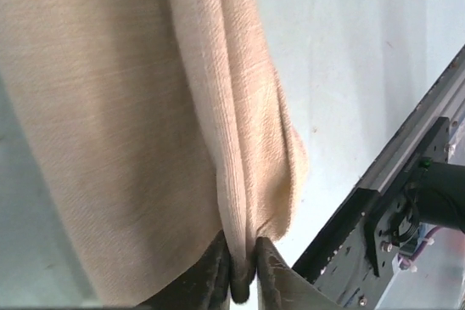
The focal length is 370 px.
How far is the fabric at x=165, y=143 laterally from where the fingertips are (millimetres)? left: 32 millimetres
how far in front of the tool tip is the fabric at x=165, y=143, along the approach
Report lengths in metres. ~0.032 metres
